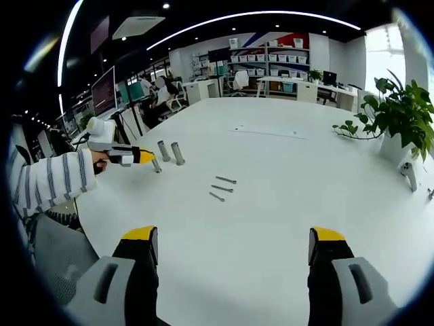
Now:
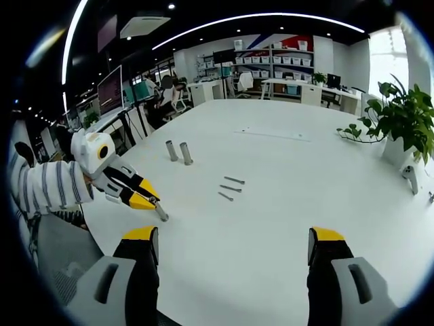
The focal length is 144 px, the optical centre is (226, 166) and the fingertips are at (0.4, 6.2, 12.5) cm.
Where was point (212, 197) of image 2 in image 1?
[205, 198]
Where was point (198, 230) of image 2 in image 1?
[191, 232]
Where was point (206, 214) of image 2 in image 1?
[198, 216]
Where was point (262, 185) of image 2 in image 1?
[254, 184]
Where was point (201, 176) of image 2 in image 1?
[192, 176]
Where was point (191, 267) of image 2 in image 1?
[186, 269]
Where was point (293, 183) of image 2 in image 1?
[287, 182]
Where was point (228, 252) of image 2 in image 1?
[220, 254]
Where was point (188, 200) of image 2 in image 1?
[180, 201]
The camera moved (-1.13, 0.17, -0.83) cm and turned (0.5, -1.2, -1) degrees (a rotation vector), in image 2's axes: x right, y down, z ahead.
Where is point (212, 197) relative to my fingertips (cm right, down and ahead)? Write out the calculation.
In image 1: (205, 198)
Lens distortion: small
Corrected for the turn = (205, 198) rotated by (-0.5, 1.2, 1) degrees = (207, 199)
Shift in x = 207 - 212 = -5 px, too small to triangulate
Depth by eye: about 30.1 cm
Right of the camera = (x - centre x) * depth / focal length = (212 - 226) * 30.1 / 144 = -2.9 cm
Down from the camera = (y - centre y) * depth / focal length = (197 - 166) * 30.1 / 144 = 6.5 cm
From the fingertips = (right, down, depth) - fingertips = (-2.9, 6.5, 30.1) - (0.4, 6.2, 12.5) = (-3.3, 0.3, 17.6) cm
Between the fingers? no
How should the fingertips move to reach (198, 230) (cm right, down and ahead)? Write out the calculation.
In image 1: (191, 232)
Lens distortion: small
Corrected for the turn = (191, 232) rotated by (-0.5, 1.2, 1) degrees = (193, 233)
Shift in x = 193 - 198 = -5 px, too small to triangulate
Depth by eye: about 23.9 cm
Right of the camera: about -5.1 cm
Down from the camera: about 11.6 cm
From the fingertips = (right, down, depth) - fingertips = (-5.1, 11.6, 23.9) - (0.4, 6.2, 12.5) = (-5.5, 5.4, 11.4) cm
Between the fingers? no
